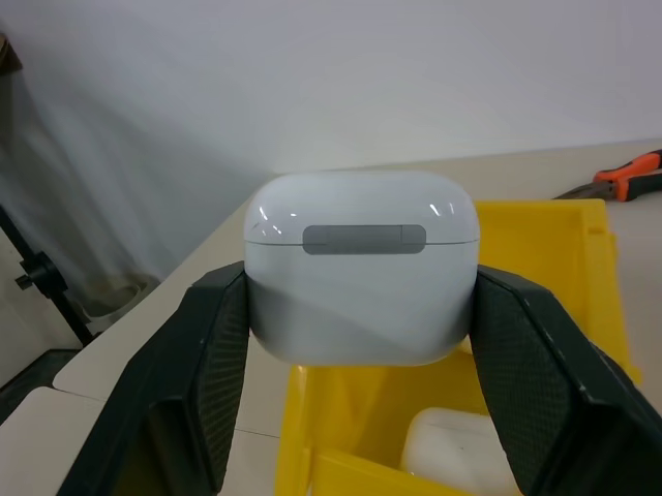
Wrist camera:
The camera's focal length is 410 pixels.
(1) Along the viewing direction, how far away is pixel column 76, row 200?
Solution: In this image, the depth of pixel column 76, row 200 is roughly 99.4 centimeters.
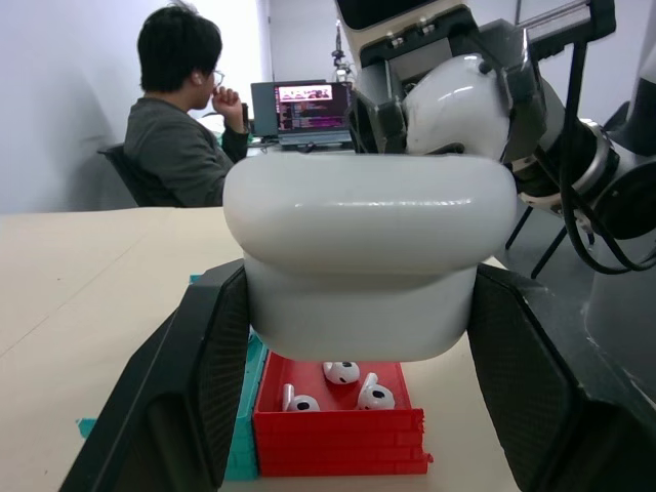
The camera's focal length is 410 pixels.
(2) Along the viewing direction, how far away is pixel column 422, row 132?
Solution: In this image, the depth of pixel column 422, row 132 is roughly 10.9 centimeters.
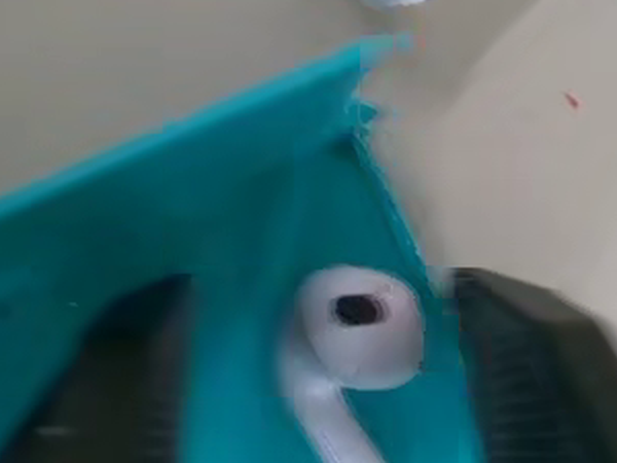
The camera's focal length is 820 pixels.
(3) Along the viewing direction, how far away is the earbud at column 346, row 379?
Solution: In this image, the depth of the earbud at column 346, row 379 is roughly 9.6 centimeters.
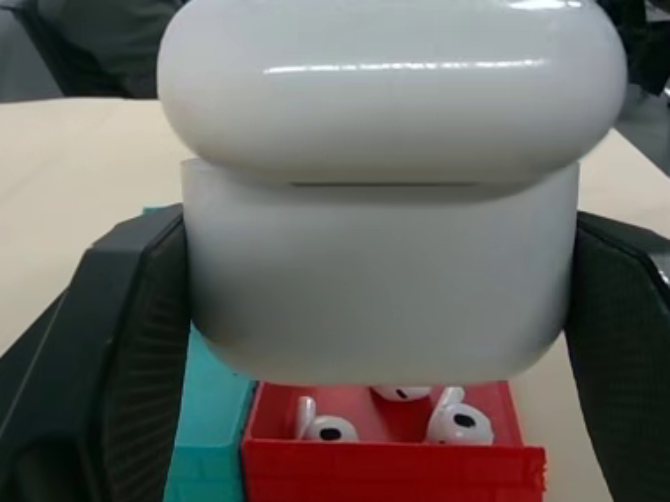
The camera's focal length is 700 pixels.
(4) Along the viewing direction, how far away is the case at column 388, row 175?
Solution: In this image, the depth of the case at column 388, row 175 is roughly 7.8 centimeters.
